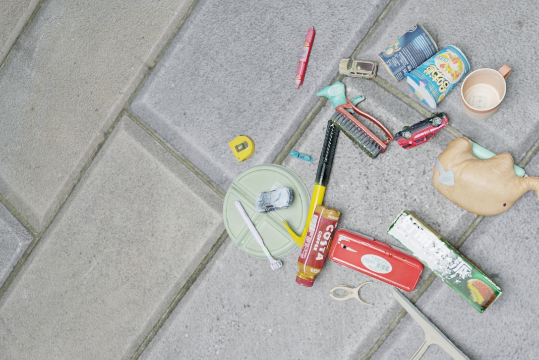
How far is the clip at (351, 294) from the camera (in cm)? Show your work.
Edges: (329, 291), (373, 304)
True size across the view ≈ 10.2 cm
Size in pixels = √((373 - 329)² + (304 - 291)²) = 46 px
Focal length ≈ 460 px
Distance from the camera = focal length · true size / size in pixels = 460 · 10.2 / 46 = 102.0 cm
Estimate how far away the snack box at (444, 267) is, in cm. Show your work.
Edges: (395, 218), (492, 301)
True size across the view ≈ 26.0 cm
Size in pixels = √((492 - 395)² + (301 - 218)²) = 128 px
Distance from the camera = focal length · true size / size in pixels = 460 · 26.0 / 128 = 93.4 cm
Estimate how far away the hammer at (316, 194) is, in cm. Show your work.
Edges: (339, 131), (292, 238)
True size across the view ≈ 26.7 cm
Size in pixels = √((339 - 292)² + (238 - 131)²) = 117 px
Distance from the camera = focal length · true size / size in pixels = 460 · 26.7 / 117 = 105.0 cm
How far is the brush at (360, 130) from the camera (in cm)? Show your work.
Edges: (338, 105), (386, 149)
True size across the view ≈ 14.4 cm
Size in pixels = √((386 - 338)² + (149 - 105)²) = 65 px
Distance from the camera = focal length · true size / size in pixels = 460 · 14.4 / 65 = 101.9 cm
